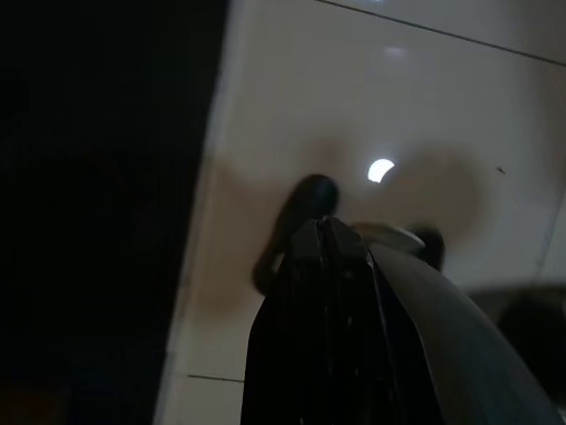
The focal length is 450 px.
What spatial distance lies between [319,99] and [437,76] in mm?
174

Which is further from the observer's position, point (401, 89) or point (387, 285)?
point (401, 89)

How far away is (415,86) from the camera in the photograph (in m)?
0.62

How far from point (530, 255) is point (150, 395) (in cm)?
61.8

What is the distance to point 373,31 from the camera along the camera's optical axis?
1.967 feet

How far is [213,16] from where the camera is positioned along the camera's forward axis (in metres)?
0.57

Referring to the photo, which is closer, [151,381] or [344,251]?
[344,251]

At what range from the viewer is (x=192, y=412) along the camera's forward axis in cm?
68.6

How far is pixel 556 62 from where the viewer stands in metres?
0.65

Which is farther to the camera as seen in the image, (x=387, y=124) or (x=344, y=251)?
(x=387, y=124)

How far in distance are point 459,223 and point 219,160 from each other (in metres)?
0.37

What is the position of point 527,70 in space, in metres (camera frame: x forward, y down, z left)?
(0.641, -0.210, -0.362)

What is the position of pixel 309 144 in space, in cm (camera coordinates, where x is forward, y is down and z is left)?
(62.0, -9.5, -3.7)

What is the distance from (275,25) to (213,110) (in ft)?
0.45

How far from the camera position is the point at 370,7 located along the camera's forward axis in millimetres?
592

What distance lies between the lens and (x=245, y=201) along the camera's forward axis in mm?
626

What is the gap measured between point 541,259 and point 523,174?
146 mm

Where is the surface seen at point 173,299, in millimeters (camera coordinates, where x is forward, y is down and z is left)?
(643, 122, 153)

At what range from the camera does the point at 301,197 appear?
634mm

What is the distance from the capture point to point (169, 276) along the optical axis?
2.084 ft

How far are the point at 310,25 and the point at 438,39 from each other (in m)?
0.18
